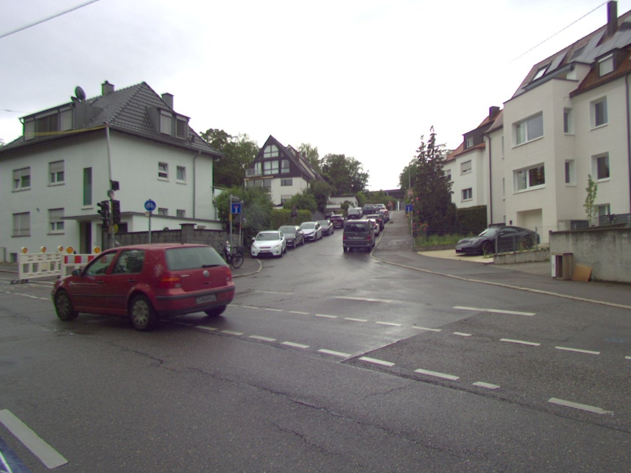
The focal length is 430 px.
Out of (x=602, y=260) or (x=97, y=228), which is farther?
(x=97, y=228)

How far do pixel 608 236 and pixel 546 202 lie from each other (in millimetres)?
14383

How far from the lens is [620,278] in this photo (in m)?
11.4

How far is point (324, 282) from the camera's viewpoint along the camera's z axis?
1412cm

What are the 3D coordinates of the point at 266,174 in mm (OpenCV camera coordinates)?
(-7923, -9817, 70729)

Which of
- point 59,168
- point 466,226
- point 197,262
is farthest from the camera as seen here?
point 466,226

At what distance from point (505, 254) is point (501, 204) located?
15287mm

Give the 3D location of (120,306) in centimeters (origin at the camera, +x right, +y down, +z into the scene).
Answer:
(-332, 116, 749)

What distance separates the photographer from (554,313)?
7.54m

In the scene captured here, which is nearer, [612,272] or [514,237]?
[612,272]

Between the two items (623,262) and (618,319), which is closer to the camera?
(618,319)

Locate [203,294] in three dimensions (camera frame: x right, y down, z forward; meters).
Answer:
(-1.63, 0.82, 6.35)

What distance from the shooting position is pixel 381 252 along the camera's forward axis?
27263mm

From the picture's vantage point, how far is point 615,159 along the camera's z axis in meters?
22.1

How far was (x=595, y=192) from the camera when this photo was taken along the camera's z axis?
20936mm

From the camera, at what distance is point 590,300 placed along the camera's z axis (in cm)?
865

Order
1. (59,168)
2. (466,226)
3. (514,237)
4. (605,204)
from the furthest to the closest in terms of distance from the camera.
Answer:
(466,226), (59,168), (605,204), (514,237)

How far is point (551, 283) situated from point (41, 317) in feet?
41.5

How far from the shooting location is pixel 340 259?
23.8 m

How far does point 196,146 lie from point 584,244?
81.5 feet

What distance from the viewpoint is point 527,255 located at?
1766cm

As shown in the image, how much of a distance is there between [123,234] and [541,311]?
18.0 metres

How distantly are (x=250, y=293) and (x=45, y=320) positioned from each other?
15.8 feet
